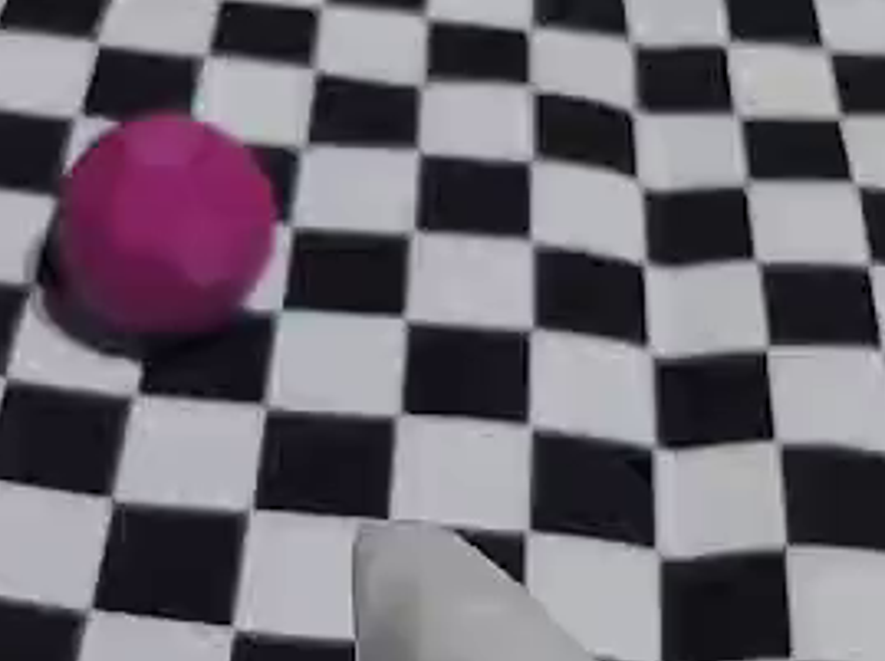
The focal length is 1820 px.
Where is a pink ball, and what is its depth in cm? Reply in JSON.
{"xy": [162, 205], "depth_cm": 26.5}
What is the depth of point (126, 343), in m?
0.28
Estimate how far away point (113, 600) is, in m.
0.25
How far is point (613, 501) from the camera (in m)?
0.26
